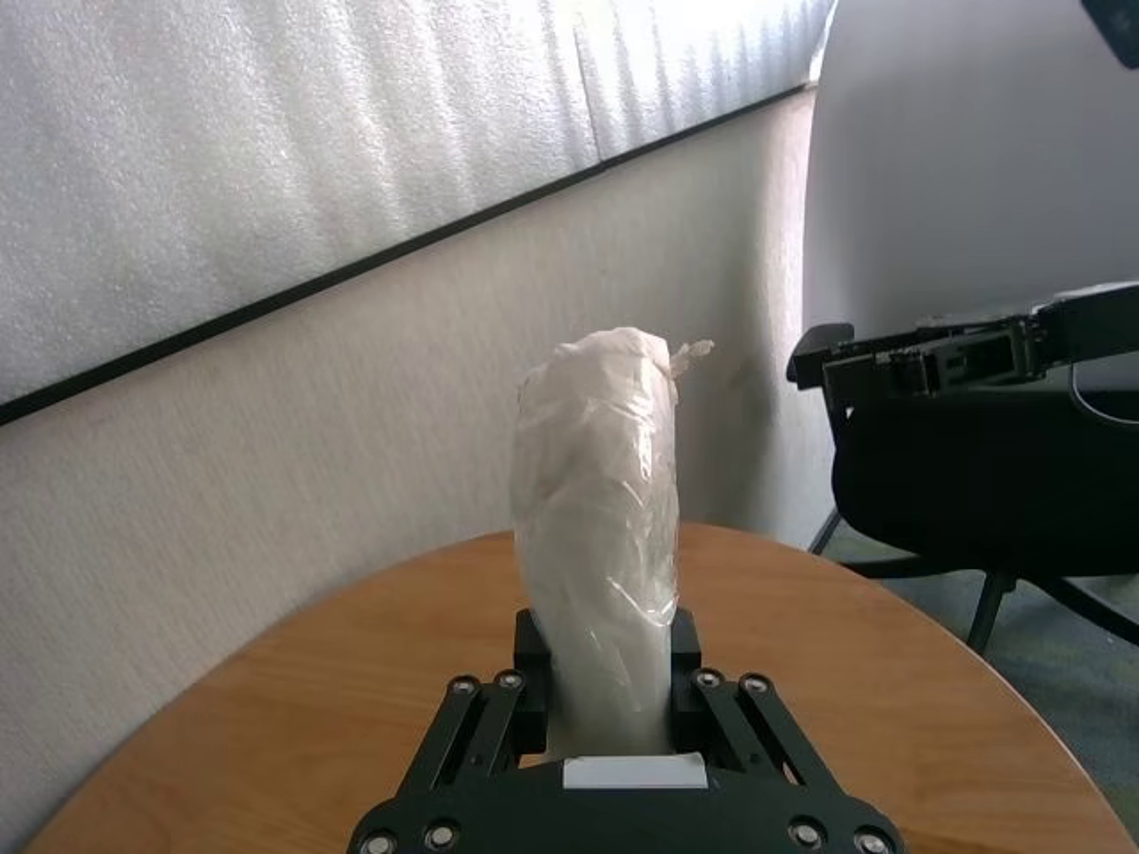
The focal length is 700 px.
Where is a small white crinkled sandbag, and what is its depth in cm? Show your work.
Location: (595, 445)
Edges: (514, 532), (674, 550)
Size in the image = √((674 − 514)² + (550 − 532)²) = 161 px
True size ≈ 3.8 cm
Distance = focal length × true size ÷ size in the image = 700 × 3.8 ÷ 161 = 16.5 cm
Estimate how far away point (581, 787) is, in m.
0.111
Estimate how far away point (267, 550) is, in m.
0.574
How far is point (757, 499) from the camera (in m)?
1.353
